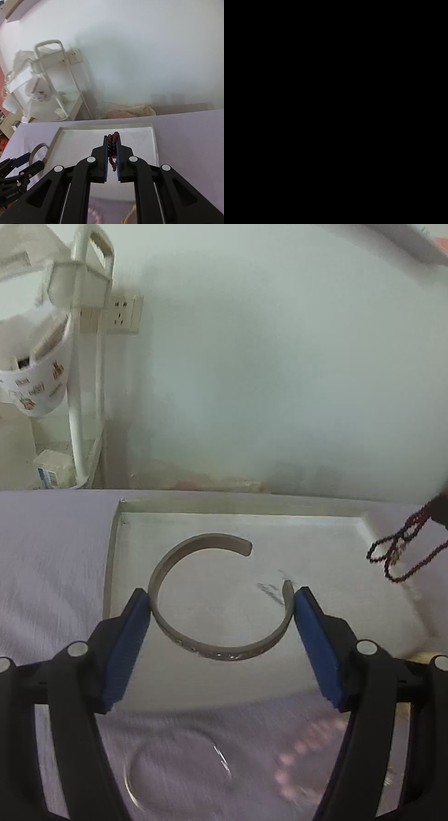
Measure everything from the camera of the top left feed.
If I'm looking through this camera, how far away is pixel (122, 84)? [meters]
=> I'd estimate 0.633 meters.
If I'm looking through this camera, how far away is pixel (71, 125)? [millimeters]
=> Depth: 328 millimeters.
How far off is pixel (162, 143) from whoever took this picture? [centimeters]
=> Depth: 23.3 centimeters.
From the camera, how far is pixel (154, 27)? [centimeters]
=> Estimated at 37.8 centimeters.
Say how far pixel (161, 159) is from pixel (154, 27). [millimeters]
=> approx 570 millimeters
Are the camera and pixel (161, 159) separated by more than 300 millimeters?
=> no
